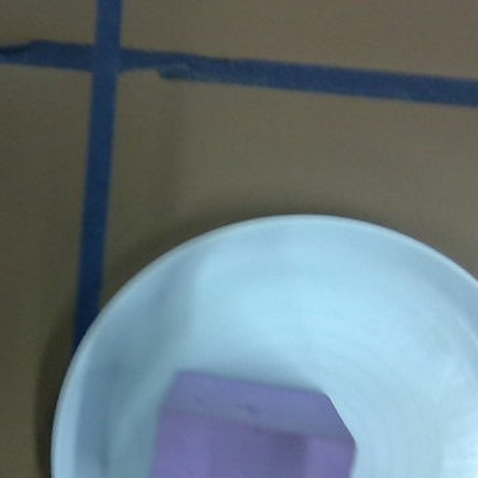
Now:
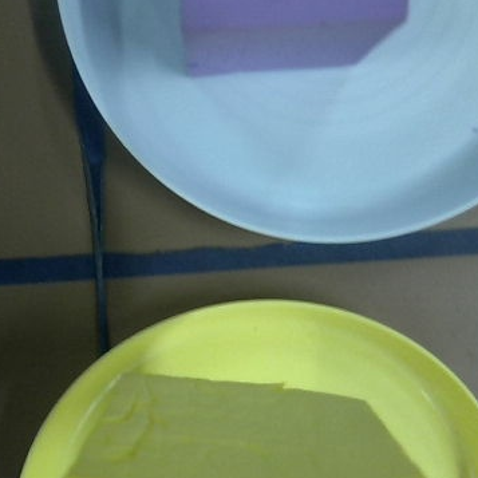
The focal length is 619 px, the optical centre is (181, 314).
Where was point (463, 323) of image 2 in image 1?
out of view
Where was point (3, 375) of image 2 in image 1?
out of view
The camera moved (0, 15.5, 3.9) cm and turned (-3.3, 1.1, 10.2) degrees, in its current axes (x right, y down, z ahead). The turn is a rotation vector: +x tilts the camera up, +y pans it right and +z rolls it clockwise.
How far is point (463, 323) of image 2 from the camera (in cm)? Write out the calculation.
Same point in image 1: out of view, so can't triangulate
Depth ≈ 23.3 cm
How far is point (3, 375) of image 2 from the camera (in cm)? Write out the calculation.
Same point in image 1: out of view, so can't triangulate
Depth ≈ 24.2 cm
